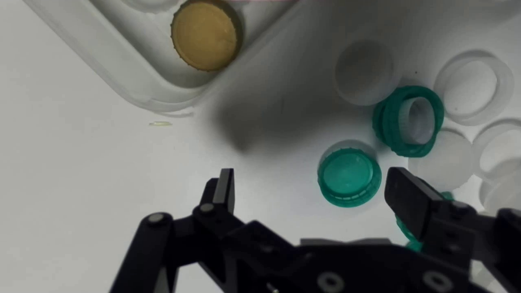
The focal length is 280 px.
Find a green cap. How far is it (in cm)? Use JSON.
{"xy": [350, 172], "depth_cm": 18.8}
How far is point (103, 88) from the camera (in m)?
0.178
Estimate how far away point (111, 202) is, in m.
0.201
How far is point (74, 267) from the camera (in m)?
0.219
